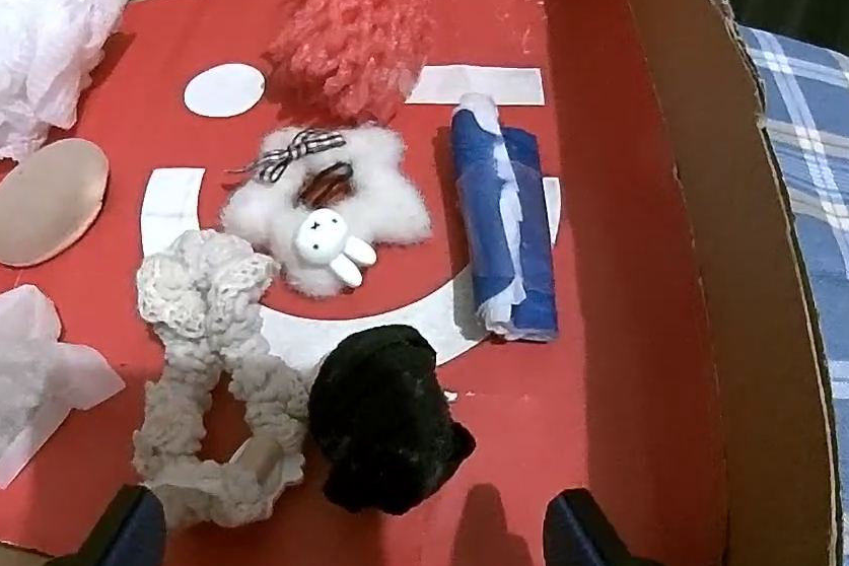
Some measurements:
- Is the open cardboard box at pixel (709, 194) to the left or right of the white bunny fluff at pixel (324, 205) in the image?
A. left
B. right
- B
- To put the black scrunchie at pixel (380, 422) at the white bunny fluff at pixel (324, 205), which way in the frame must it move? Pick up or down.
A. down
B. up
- B
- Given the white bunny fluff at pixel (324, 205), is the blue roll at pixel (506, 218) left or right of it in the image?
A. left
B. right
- B
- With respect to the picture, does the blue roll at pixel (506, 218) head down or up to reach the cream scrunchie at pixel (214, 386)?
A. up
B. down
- B
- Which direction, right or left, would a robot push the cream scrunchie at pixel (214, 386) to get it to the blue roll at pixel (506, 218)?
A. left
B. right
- B
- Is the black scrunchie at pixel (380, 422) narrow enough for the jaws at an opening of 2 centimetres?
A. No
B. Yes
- A
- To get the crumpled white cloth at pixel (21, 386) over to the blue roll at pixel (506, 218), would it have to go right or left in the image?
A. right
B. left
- A
